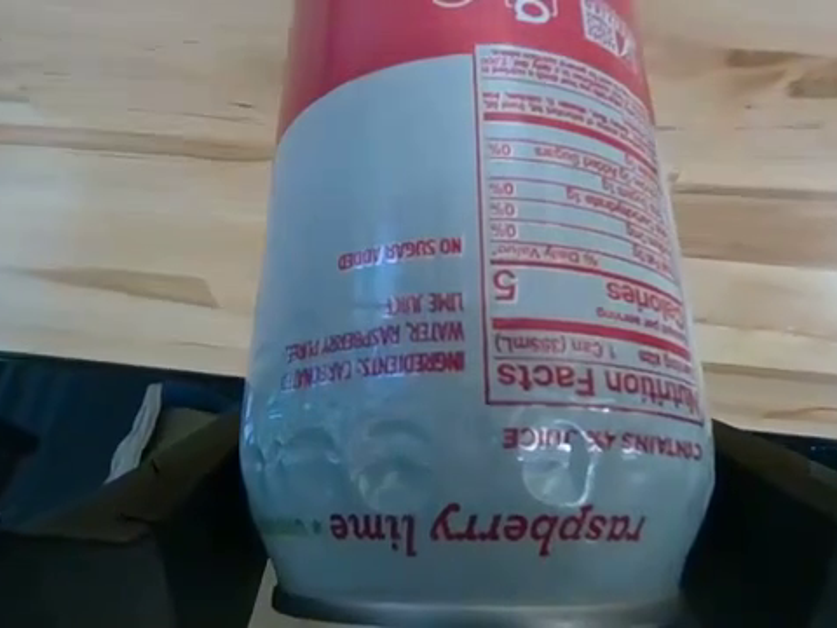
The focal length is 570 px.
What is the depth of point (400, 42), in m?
0.083
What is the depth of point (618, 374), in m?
0.069
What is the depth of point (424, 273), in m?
0.071
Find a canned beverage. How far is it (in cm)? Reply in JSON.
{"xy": [478, 438], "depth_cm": 6.4}
